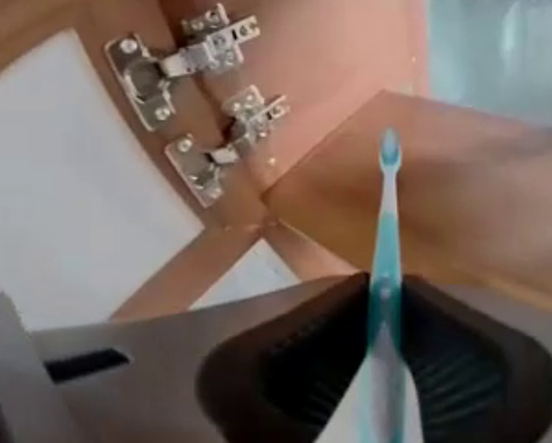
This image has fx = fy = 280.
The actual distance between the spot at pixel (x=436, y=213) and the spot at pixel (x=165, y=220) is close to 21.4 cm.
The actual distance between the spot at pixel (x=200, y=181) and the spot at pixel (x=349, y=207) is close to 12.5 cm.
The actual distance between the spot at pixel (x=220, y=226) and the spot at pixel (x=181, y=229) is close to 3.3 cm.
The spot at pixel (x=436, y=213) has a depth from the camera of 19.9 cm.
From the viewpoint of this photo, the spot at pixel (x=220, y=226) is 26.3 cm away.
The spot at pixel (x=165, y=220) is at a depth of 23.4 cm.
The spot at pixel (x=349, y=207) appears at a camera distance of 24.4 cm.
